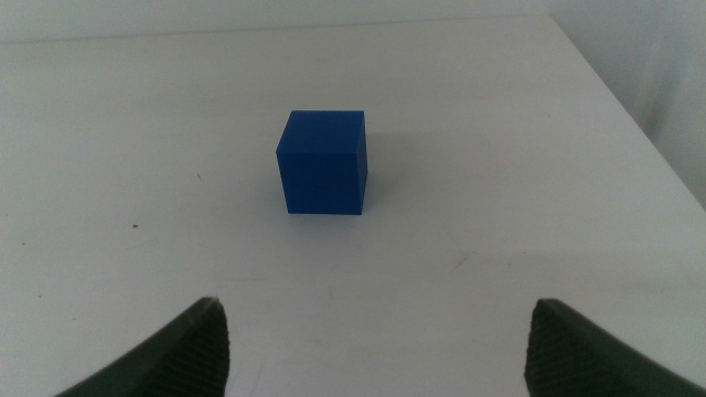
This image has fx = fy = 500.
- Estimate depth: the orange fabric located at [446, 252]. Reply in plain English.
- I can't find the orange fabric in this picture.
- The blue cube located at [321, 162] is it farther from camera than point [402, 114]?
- nope
